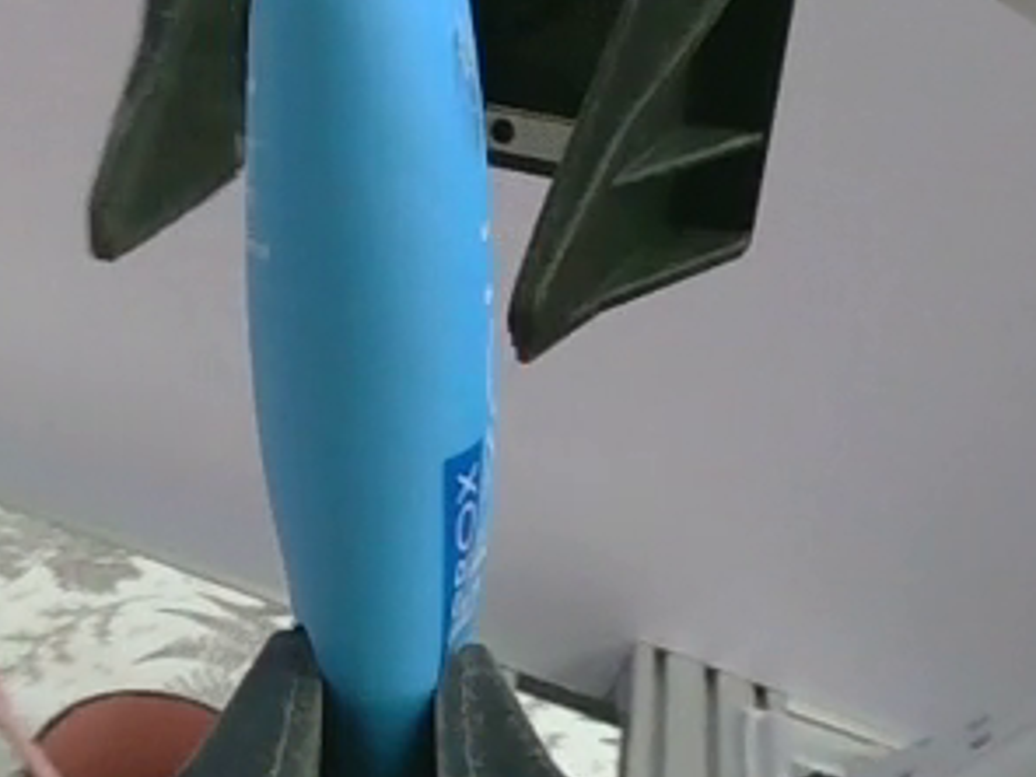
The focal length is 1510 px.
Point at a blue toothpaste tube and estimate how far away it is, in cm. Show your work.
Position in the image: (365, 99)
Opposite edges: (275, 504), (489, 498)
Size in pixels = √((489 − 275)² + (504 − 498)²) = 214 px
True size ≈ 1.8 cm
Depth = focal length × true size ÷ size in pixels = 1510 × 1.8 ÷ 214 = 12.7 cm
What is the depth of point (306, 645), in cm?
13.5
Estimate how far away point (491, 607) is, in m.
0.864
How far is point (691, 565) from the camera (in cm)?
83.4
